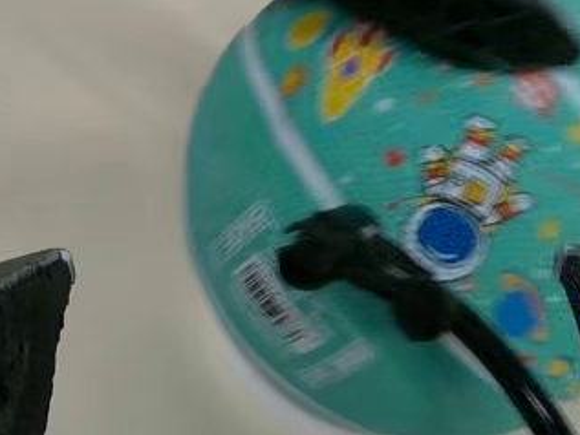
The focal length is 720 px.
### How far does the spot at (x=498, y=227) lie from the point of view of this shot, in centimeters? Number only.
19.2

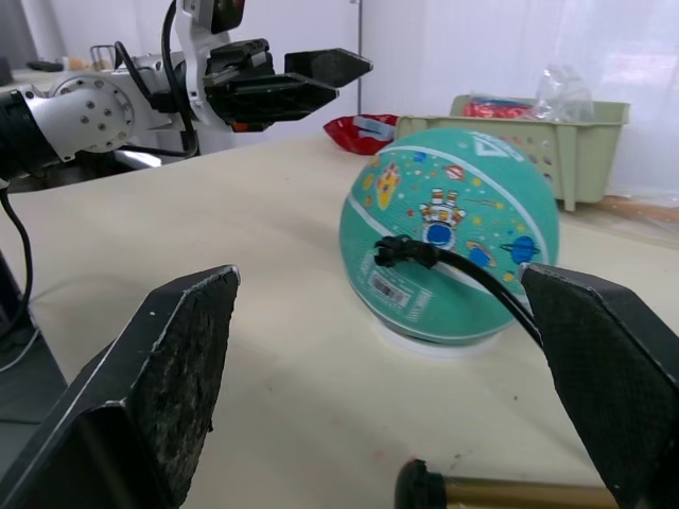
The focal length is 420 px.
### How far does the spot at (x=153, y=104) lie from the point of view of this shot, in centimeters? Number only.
31.6

